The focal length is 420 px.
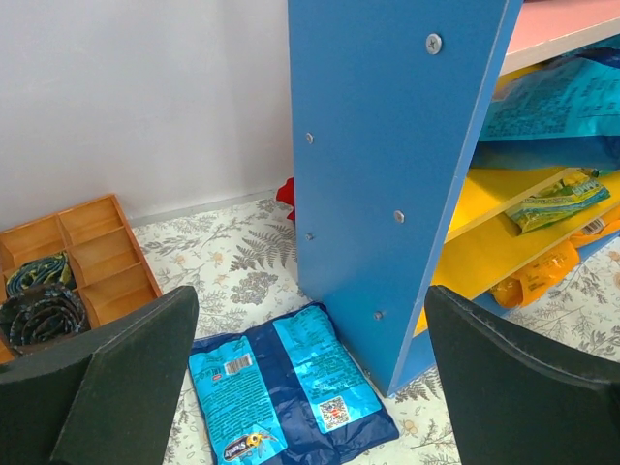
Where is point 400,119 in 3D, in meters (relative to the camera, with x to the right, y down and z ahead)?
(0.060, -0.074, 0.272)

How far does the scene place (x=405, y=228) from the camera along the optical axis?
0.32 metres

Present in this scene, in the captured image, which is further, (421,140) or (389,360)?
(389,360)

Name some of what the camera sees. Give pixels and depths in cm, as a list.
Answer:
- green-yellow bag [559, 201]: 48.2 cm
- orange bag [542, 274]: 54.5 cm
- blue bag [291, 391]: 45.1 cm

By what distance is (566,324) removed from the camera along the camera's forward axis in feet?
1.83

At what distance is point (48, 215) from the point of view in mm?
650

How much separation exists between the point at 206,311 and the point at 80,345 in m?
0.50

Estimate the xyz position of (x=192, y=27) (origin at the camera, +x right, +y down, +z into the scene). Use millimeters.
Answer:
(-153, -267, 545)

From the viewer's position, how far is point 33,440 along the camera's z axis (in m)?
0.06

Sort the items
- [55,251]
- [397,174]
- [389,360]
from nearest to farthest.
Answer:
[397,174] → [389,360] → [55,251]

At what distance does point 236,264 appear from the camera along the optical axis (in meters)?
0.64

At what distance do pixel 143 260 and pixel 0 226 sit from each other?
0.27 m

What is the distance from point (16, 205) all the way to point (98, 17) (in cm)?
31.8

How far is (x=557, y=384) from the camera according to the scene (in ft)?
0.22

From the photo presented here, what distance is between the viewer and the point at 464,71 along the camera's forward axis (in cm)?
21.4

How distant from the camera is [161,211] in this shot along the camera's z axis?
2.364ft

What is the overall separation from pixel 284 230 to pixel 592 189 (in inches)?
17.01

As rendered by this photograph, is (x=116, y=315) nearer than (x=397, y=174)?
No
